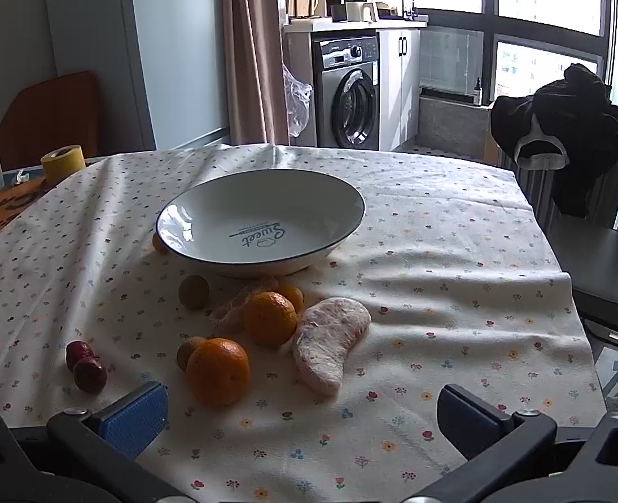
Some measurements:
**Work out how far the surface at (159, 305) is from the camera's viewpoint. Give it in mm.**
356

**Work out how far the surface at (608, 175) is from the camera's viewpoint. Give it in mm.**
1026

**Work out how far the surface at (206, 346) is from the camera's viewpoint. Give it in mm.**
255

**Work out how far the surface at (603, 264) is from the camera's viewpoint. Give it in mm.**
900

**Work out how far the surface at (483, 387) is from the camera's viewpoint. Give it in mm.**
265

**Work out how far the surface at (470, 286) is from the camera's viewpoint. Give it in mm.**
351

